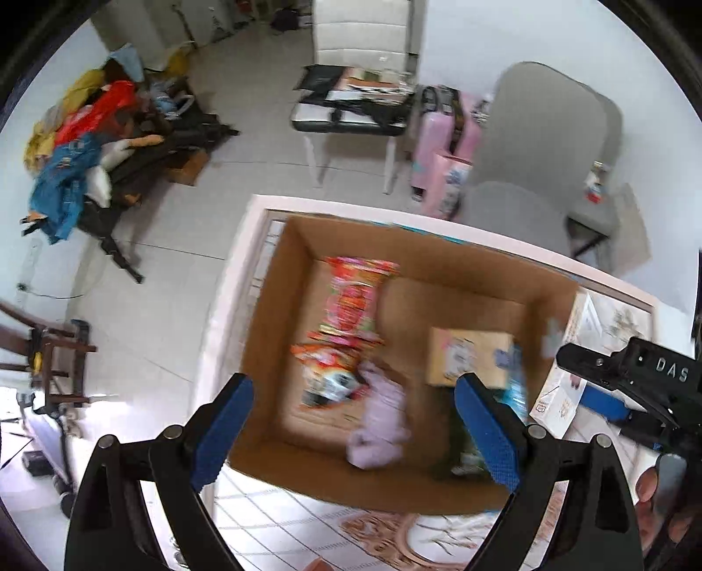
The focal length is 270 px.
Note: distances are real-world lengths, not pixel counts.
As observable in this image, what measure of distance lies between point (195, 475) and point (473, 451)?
0.28 meters

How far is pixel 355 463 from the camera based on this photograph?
0.24m

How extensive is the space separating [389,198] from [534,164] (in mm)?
702

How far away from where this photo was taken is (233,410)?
87mm

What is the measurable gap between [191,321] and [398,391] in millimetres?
1141

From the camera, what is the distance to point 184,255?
1171 millimetres

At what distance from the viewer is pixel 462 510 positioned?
0.17 meters

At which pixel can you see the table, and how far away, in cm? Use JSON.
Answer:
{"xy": [236, 272], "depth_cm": 36.0}

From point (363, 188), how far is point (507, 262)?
3.561ft

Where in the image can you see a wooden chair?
(52,351)

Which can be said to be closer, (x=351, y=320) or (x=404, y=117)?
(x=351, y=320)

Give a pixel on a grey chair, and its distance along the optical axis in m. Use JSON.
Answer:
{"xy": [543, 144], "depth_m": 0.516}

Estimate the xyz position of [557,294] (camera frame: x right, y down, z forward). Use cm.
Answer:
(25.5, -0.7, 26.5)

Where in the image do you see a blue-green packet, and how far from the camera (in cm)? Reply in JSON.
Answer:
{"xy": [517, 386], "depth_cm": 26.8}

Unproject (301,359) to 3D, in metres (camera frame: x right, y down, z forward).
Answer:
(-0.058, 0.067, 0.295)

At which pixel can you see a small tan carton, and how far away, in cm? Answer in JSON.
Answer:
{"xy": [469, 355], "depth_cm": 26.5}

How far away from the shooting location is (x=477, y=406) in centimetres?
8.7

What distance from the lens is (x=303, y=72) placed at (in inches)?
61.30

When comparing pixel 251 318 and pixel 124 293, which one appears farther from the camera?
pixel 124 293

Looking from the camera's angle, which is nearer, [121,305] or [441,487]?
[441,487]

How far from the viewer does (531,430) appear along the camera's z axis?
65mm

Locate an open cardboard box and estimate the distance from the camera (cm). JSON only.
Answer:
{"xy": [281, 316], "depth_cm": 28.3}

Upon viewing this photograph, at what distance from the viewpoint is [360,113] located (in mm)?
797
